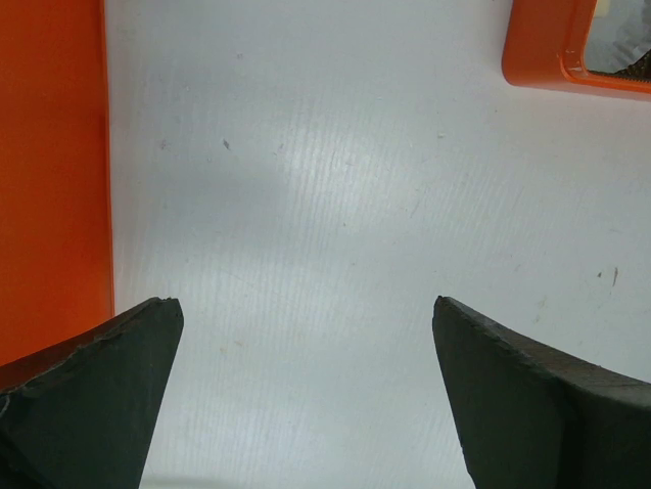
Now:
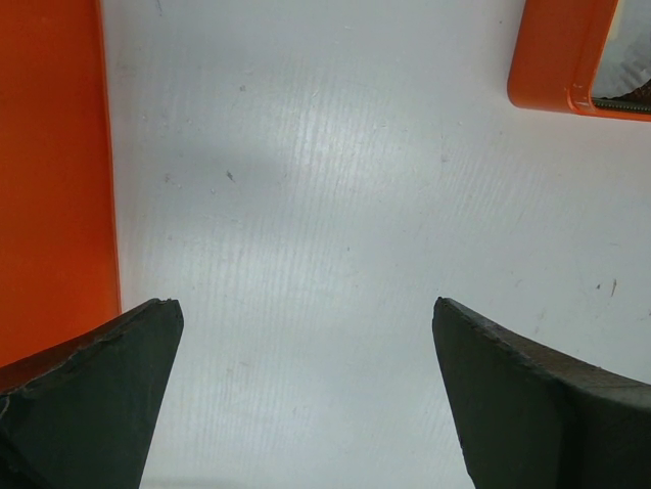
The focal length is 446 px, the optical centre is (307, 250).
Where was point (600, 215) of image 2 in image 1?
[598, 199]
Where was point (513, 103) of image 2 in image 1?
[507, 80]
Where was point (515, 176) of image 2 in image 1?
[511, 155]
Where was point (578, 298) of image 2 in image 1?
[579, 286]
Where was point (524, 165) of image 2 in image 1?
[520, 144]
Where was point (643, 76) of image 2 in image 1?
[635, 53]
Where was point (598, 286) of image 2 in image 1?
[599, 274]
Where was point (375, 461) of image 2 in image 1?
[373, 457]
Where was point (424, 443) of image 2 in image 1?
[424, 438]
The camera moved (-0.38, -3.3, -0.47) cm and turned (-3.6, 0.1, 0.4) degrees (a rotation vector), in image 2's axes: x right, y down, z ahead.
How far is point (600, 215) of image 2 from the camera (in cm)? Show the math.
Match in image 1: (598, 199)
Lens distortion: small
Without the rotation = (598, 199) rotated by (3.6, -0.1, -0.4) degrees = (599, 168)
Disparity in y = 168 − 215 = -47 px
Pixels from centre = 168 − 250 = -82 px
Depth = (focal length × move down − pixels from centre × move ahead) / disparity = (446 × (-3.3) − (-82) × (-0.47)) / (-47) = (-1471.8 − 38.54) / (-47) = -1510.34 / (-47) = 32.1 cm
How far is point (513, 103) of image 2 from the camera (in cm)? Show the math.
Match in image 1: (507, 80)
Lens distortion: small
Without the rotation = (507, 80) rotated by (3.6, -0.1, -0.4) degrees = (510, 46)
Disparity in y = 46 − 103 = -57 px
Pixels from centre = 46 − 250 = -204 px
Depth = (focal length × move down − pixels from centre × move ahead) / disparity = (446 × (-3.3) − (-204) × (-0.47)) / (-57) = (-1471.8 − 95.88) / (-57) = -1567.68 / (-57) = 27.5 cm
